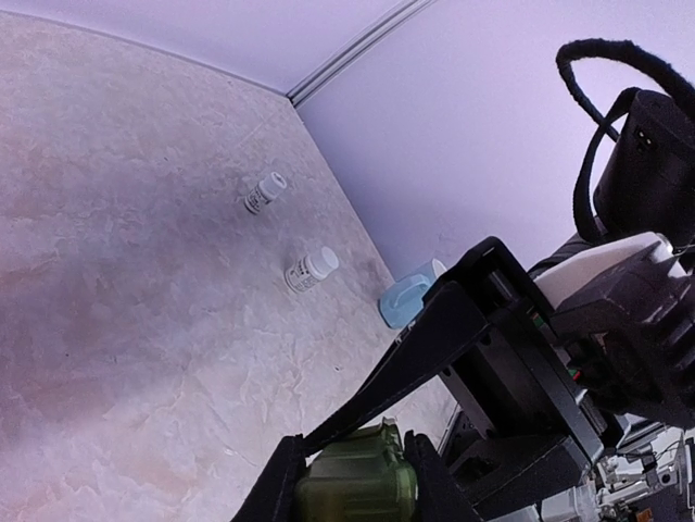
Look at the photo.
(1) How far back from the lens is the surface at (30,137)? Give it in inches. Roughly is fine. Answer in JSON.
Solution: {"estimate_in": 9}
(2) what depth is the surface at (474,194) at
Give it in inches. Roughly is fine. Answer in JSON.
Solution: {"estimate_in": 28}
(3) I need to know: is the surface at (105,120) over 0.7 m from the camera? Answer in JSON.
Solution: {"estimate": false}
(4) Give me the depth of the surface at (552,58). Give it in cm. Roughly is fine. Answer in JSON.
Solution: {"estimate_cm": 60}
